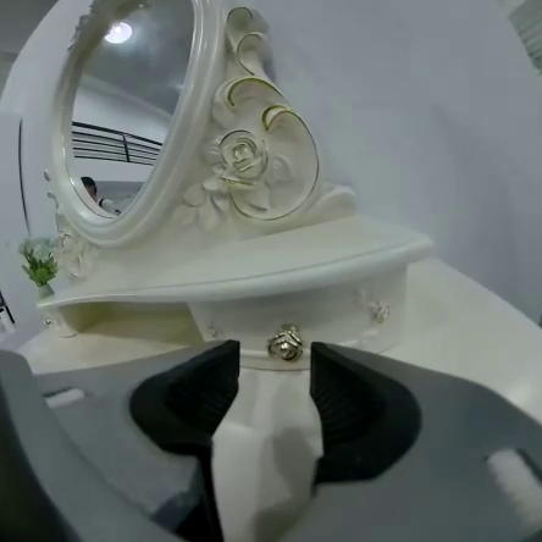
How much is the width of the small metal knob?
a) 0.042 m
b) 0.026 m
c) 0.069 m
b) 0.026 m
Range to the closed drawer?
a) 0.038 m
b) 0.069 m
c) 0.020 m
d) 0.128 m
d) 0.128 m
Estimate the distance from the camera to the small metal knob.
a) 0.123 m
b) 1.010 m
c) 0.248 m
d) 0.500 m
a) 0.123 m
